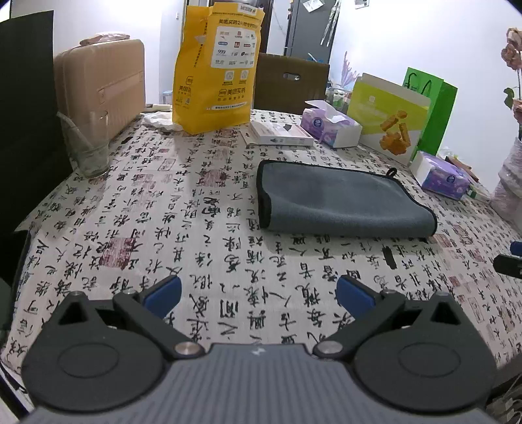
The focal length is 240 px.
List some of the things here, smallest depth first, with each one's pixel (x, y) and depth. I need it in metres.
1. clear drinking glass: [87, 141]; 0.327 m
2. gray folded cloth: [293, 197]; 0.353 m
3. beige suitcase: [109, 76]; 0.377 m
4. yellow paper bag: [216, 62]; 0.427 m
5. purple tissue pack: [433, 173]; 0.449 m
6. green gift bag: [442, 95]; 0.470 m
7. white flat box: [257, 132]; 0.518 m
8. purple tissue pack: [330, 126]; 0.539 m

